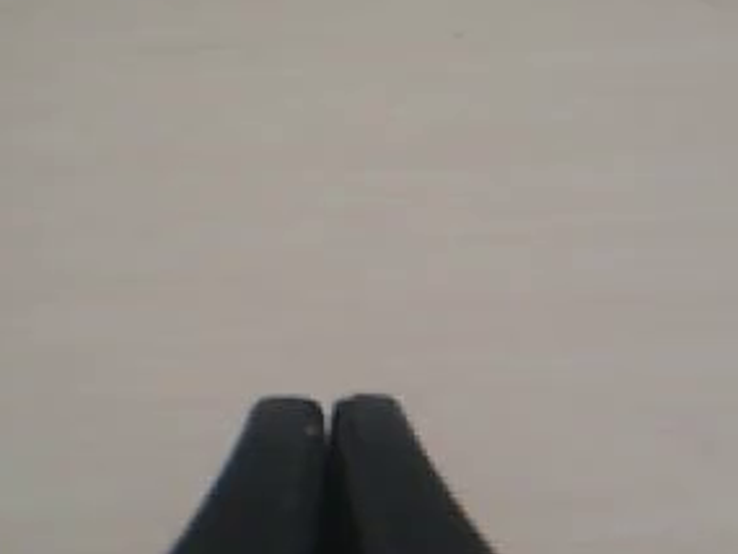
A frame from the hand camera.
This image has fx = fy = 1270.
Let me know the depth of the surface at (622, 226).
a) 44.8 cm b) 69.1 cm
a)
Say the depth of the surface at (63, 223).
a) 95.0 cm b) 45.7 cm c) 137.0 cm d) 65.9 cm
b)
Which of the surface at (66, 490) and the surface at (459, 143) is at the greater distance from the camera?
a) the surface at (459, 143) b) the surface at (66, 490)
a)
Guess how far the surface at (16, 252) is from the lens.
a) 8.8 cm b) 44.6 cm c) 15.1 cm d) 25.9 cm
b)
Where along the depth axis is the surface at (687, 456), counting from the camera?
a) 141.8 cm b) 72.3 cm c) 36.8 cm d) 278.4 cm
c)
